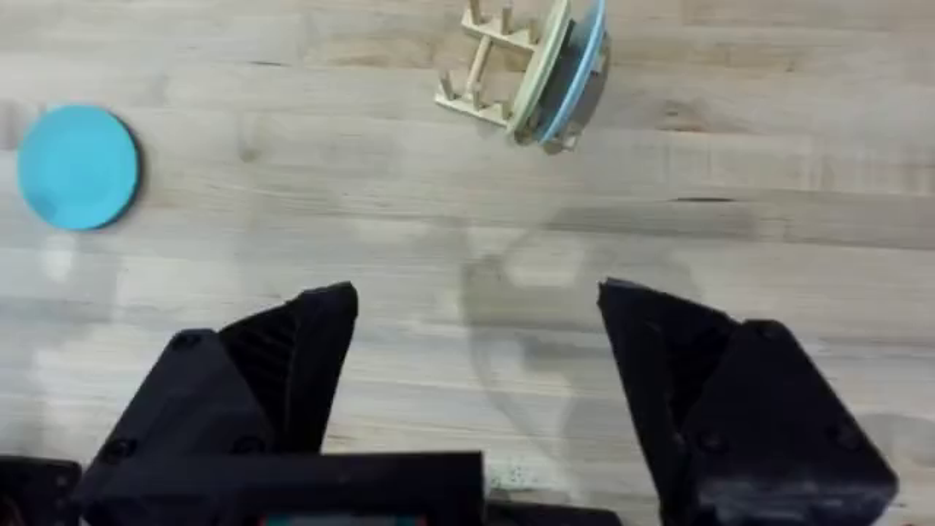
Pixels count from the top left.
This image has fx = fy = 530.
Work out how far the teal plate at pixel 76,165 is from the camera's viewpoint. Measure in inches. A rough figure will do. 19
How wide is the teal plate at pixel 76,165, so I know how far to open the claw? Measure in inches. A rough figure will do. 5
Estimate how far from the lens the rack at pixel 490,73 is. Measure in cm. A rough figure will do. 47
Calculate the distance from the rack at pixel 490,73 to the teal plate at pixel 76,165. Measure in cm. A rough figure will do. 39
